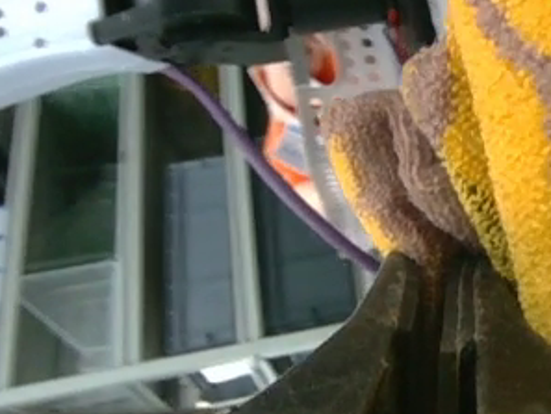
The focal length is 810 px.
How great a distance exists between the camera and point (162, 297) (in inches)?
98.75

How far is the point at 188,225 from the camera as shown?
2544mm

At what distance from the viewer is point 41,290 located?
8.696ft

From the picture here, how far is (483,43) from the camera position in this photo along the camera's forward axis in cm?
10.5

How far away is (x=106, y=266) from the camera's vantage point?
2.594 m

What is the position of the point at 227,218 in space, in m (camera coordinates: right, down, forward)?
(-0.127, 0.031, 2.498)

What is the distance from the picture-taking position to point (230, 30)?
421 mm

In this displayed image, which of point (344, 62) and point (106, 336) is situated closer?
point (344, 62)

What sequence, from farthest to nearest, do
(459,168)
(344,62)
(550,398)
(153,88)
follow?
(153,88) → (344,62) → (459,168) → (550,398)

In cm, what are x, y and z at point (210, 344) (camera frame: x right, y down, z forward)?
(-16.6, 38.5, 240.7)

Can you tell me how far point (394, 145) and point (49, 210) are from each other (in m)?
2.759

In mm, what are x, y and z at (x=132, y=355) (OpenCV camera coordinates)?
(-374, 409, 2426)

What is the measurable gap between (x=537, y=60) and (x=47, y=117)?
9.592 feet

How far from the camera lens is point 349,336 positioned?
10.1 cm

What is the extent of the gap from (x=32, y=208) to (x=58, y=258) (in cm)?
19.0

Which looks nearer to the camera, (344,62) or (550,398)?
(550,398)

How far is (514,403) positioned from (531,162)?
0.037 meters

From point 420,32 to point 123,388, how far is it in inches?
85.55

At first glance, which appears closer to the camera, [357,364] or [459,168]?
[357,364]

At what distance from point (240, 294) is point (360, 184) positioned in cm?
218.8

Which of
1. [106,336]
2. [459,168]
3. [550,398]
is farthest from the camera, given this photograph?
[106,336]

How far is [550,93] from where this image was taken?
0.310 feet

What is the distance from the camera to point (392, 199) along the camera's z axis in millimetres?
139
